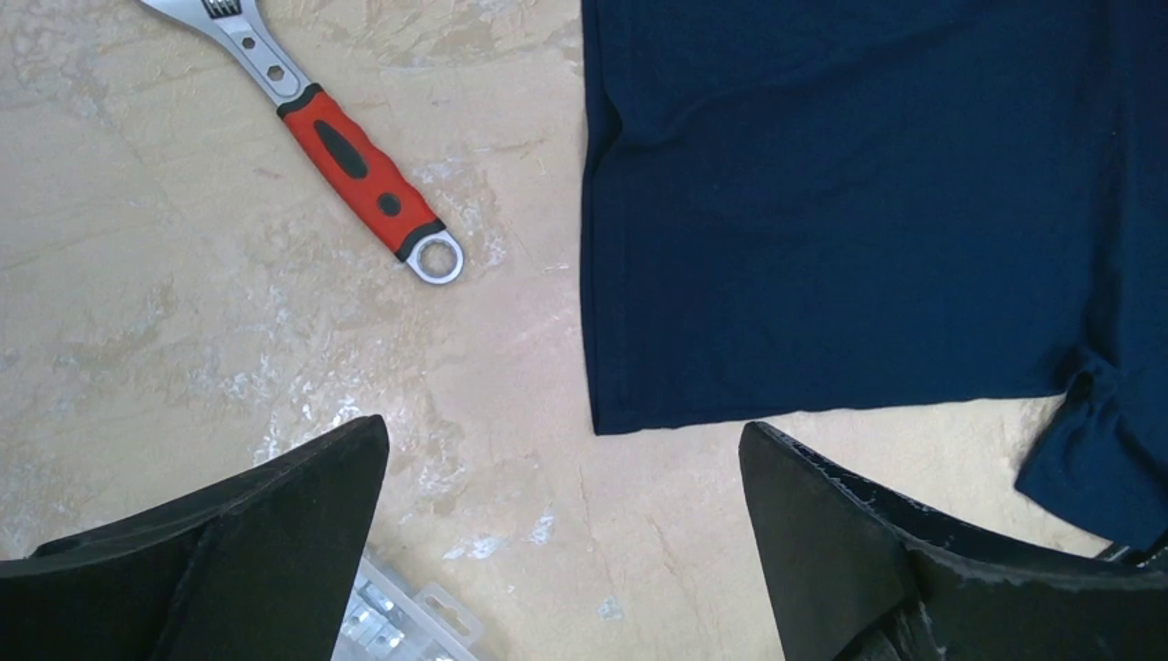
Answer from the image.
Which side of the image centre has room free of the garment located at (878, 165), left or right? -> left
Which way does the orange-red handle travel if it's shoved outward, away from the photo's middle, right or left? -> left
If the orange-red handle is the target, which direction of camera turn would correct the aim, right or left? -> left
